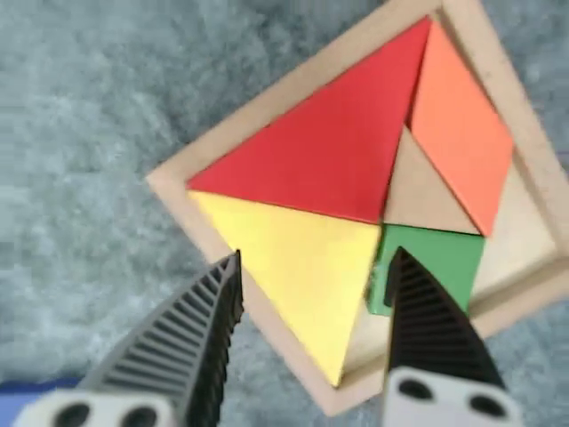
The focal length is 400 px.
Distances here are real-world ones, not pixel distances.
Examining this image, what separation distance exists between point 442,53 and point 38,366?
0.591ft

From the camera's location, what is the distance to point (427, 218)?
0.13 m

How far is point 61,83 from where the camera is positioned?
0.12 m

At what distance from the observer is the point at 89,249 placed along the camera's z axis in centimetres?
14.3

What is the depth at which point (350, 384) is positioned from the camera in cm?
15.3

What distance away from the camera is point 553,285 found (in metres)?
0.14

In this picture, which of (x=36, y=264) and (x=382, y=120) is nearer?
(x=382, y=120)

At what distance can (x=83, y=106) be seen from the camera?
0.408 feet

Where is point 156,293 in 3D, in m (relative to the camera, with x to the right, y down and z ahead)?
(-0.042, 0.030, 0.145)

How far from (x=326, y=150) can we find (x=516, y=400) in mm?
130

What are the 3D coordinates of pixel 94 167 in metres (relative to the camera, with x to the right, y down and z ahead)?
(-0.058, -0.013, 0.131)

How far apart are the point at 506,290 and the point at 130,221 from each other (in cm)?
13.3

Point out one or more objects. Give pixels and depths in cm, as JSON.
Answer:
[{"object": "wooden tray", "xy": [164, 180], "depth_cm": 12.8}, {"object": "red triangle", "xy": [329, 152], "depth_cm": 12.6}, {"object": "orange parallelogram", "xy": [459, 133], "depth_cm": 12.4}, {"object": "yellow triangle", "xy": [294, 263], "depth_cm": 14.0}]

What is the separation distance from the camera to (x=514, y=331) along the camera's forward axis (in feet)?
0.50

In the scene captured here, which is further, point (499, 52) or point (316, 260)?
point (316, 260)

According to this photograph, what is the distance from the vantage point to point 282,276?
0.465 ft

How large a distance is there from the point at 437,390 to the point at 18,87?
0.446ft

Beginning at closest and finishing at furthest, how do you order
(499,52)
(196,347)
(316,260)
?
(196,347)
(499,52)
(316,260)
